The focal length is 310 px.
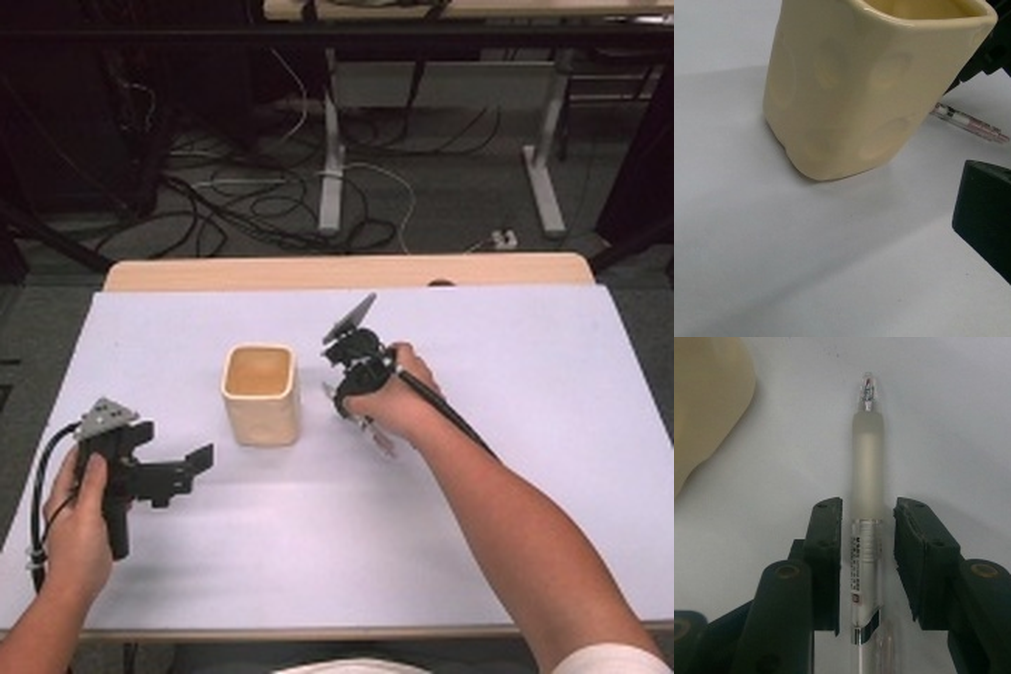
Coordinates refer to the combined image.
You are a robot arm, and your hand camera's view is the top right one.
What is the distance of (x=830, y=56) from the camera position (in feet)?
0.451

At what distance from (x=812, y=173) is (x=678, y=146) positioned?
0.086 metres

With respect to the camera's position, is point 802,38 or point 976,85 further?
point 976,85

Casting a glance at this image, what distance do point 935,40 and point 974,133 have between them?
0.180 m

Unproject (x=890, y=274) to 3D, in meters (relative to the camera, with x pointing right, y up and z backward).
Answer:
(0.026, -0.060, -0.179)

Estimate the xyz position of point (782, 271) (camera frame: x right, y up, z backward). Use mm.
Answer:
(-31, -54, -156)

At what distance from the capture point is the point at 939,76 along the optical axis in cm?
16.2

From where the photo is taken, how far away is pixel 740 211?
16.7cm

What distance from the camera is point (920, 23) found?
126 millimetres

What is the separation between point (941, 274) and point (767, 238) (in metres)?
0.105

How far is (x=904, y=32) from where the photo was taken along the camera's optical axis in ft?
0.402

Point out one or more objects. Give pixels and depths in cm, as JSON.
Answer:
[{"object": "pen", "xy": [970, 125], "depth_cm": 28.9}, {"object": "cup", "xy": [865, 85], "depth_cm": 13.8}]

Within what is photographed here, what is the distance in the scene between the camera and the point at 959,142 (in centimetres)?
28.0

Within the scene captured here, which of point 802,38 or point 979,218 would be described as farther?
point 802,38

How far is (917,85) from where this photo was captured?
0.157 m

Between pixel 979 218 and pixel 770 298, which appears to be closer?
pixel 979 218

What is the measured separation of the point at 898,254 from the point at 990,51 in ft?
0.474

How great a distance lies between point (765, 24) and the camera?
29.5cm
